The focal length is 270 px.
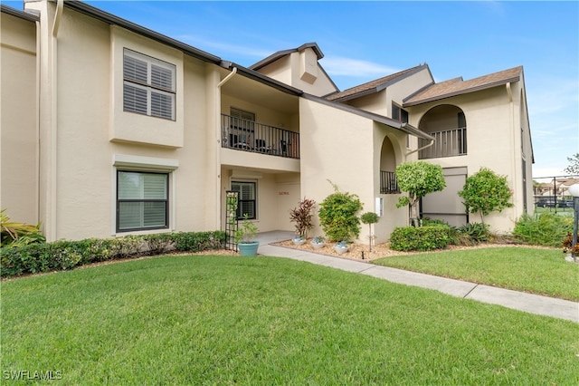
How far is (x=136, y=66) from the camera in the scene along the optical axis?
313 inches

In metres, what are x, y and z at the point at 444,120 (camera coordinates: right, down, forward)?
(8.20, -3.80, 14.27)

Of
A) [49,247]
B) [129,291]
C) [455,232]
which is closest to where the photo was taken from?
[129,291]

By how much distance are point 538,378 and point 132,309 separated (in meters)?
4.98

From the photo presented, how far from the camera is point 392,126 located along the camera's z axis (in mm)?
10055

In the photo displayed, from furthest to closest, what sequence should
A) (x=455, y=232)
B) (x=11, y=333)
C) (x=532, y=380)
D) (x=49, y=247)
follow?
(x=455, y=232), (x=49, y=247), (x=11, y=333), (x=532, y=380)

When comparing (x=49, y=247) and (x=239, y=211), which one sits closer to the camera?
(x=49, y=247)

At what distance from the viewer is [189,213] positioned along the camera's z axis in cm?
936

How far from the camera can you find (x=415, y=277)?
647 centimetres

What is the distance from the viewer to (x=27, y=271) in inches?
243

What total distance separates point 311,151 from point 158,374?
1025 centimetres

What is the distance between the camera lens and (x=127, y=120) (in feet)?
25.1

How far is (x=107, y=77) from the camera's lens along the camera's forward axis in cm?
770

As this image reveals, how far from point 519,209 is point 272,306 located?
11.8 meters

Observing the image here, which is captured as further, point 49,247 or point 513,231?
point 513,231

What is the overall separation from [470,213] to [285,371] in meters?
12.3

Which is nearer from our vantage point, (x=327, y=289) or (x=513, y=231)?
(x=327, y=289)

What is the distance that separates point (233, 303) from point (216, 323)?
625 millimetres

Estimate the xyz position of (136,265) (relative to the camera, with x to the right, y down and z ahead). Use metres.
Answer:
(-3.73, 1.77, 6.57)

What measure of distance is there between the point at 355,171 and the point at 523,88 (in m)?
9.73

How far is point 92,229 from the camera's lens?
7.41m

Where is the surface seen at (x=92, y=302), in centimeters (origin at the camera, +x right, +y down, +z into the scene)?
(-312, 173, 428)

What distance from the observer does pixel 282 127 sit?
15.1m
